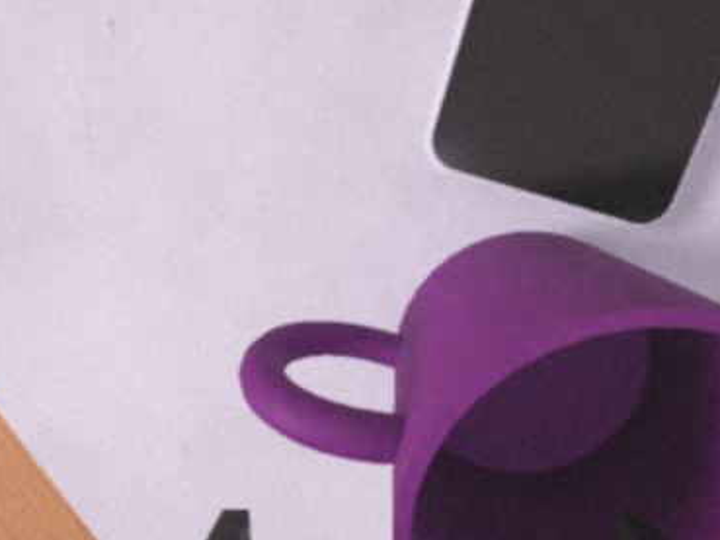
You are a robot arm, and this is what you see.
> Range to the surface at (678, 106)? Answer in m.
0.159 metres.
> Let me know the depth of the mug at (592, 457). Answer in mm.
Maybe 181 millimetres.
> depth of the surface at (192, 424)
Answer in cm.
Maybe 19.5 centimetres.
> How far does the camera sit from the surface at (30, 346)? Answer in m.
I'd estimate 0.193 metres.
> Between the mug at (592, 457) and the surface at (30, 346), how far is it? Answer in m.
Looks like 0.186 metres.
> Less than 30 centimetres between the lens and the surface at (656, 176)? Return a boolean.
true
